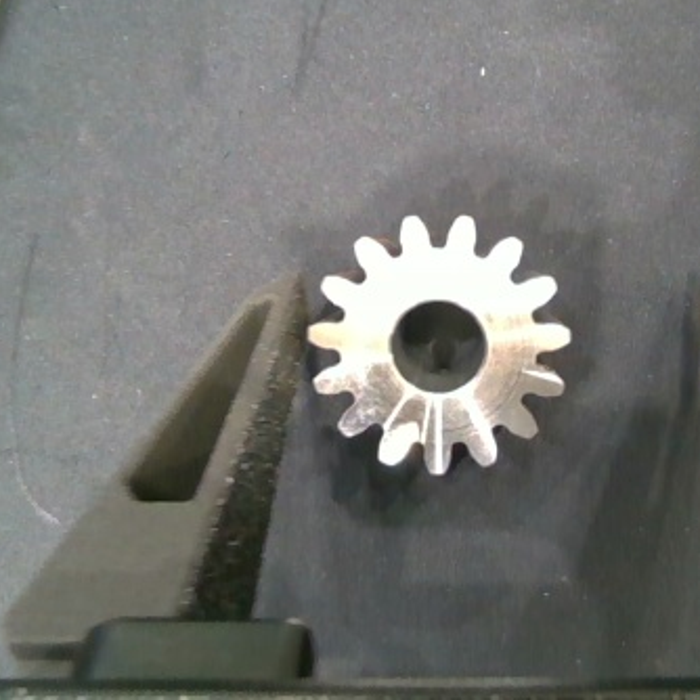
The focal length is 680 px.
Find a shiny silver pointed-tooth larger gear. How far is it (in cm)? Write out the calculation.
Pixel: (426, 418)
Opposite edges: (315, 345), (564, 345)
Size in the image = 564 - 315 = 249 px
Actual size: about 3.9 cm
Depth = focal length * actual size / size in the image = 680 * 3.9 / 249 = 10.7 cm
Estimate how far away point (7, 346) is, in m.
0.14
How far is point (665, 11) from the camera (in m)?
0.12
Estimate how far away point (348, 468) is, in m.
0.14
